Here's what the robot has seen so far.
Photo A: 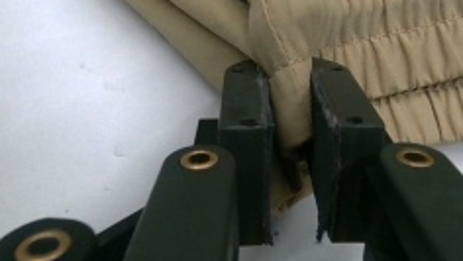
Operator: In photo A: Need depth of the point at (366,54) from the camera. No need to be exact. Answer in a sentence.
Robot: Its depth is about 98 millimetres.
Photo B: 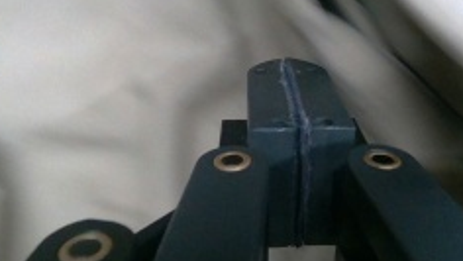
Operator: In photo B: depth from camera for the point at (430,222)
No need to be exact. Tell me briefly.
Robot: About 60 millimetres.
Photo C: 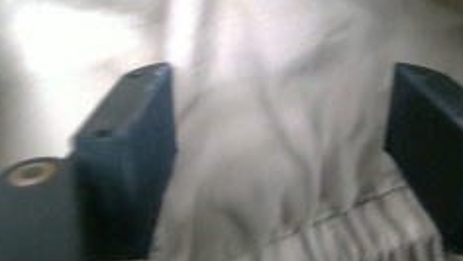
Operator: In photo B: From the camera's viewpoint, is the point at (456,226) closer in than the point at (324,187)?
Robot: Yes.
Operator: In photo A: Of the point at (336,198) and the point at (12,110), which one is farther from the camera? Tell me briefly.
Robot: Farther: the point at (12,110)
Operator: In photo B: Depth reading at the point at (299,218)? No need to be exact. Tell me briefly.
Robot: Estimated at 94 millimetres.
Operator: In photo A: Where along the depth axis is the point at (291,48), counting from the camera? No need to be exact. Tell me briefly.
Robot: Somewhere near 89 millimetres.
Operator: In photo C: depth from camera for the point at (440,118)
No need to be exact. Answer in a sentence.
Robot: The point at (440,118) sits about 83 millimetres away.
